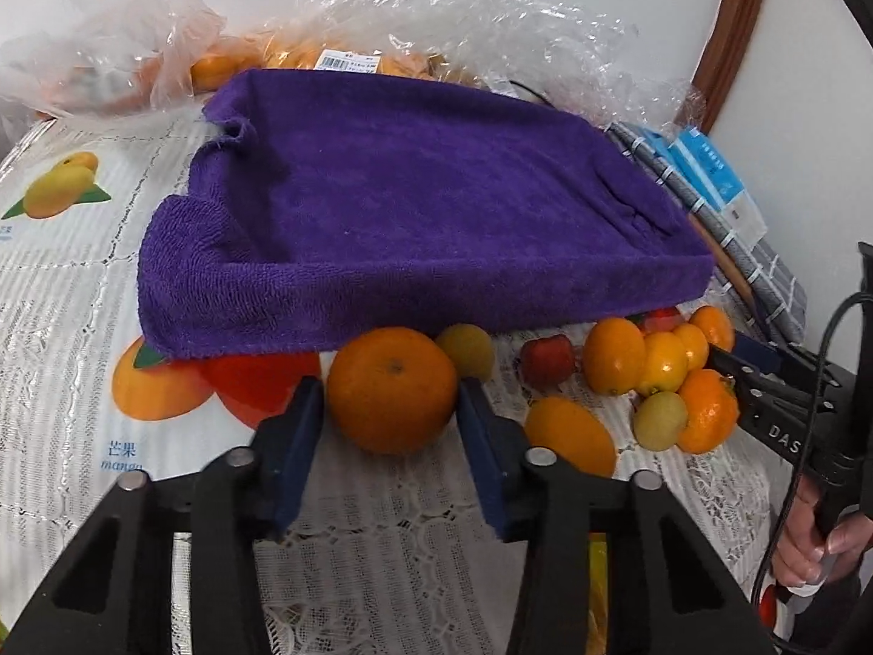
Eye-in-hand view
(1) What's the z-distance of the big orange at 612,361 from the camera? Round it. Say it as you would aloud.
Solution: fourteen centimetres
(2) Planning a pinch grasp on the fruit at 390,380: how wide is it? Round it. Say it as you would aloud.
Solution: four centimetres
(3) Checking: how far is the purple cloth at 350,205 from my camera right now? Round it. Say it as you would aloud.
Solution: nineteen centimetres
